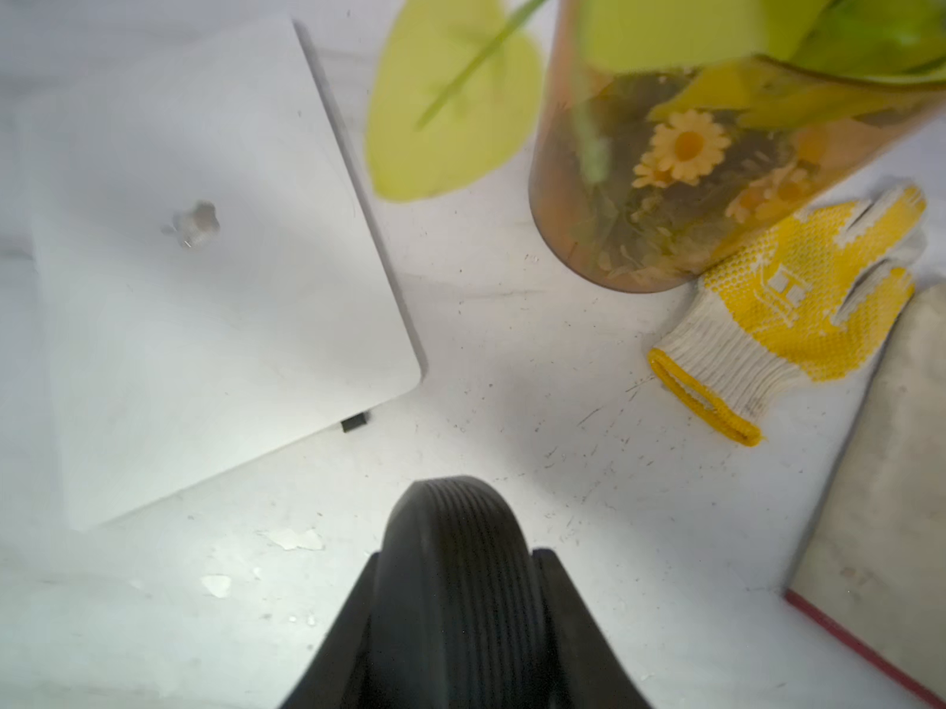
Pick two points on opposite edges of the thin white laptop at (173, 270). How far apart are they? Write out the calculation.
Physical size ≈ 21.5 cm
Edges: (45, 317), (359, 204)
Apparent size = sqrt((359 - 45)^2 + (317 - 204)^2) = 334 px
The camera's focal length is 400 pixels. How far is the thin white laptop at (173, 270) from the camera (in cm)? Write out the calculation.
Depth = focal length * physical size / apparent size = 400 * 21.5 / 334 = 25.7 cm
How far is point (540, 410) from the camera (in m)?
0.250
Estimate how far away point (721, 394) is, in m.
0.236
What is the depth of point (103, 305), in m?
0.257
